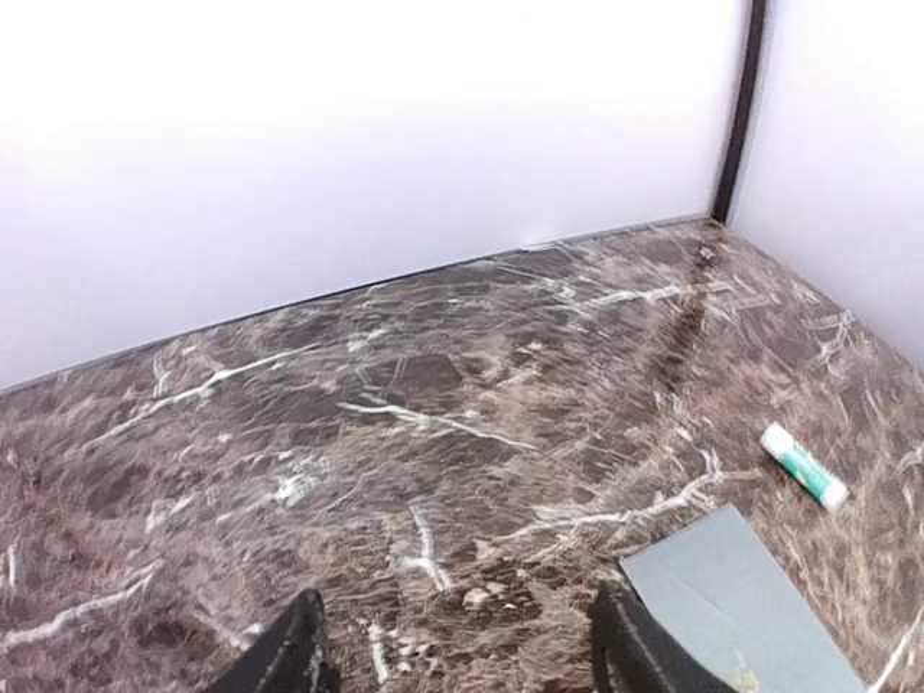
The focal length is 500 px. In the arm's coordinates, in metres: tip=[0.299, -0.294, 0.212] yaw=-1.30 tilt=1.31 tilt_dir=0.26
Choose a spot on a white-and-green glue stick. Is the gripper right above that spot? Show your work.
White-and-green glue stick: at (794, 458)
Going straight down, the gripper lands: below the image
Gap right in the image ≈ 0.279 m
Gap up in the image ≈ 0.162 m
Image right, in the arm's axes = (cos(yaw), sin(yaw)) = (cos(-1.30), sin(-1.30)) = (0.267, -0.964)
Image up, in the arm's axes = (-sin(yaw), cos(yaw)) = (0.964, 0.267)
Move = gap right * image right + gap up * image up = 0.279 * (0.267, -0.964) + 0.162 * (0.964, 0.267) = (0.231, -0.226) m
New position = tip + move = (0.299, -0.294) + (0.231, -0.226) = (0.530, -0.520) m
Length of the move = sqrt(0.231^2 + (-0.226)^2) = 0.323 m
Lined up (within 0.02 m)? 0.323 >= 0.02, so no
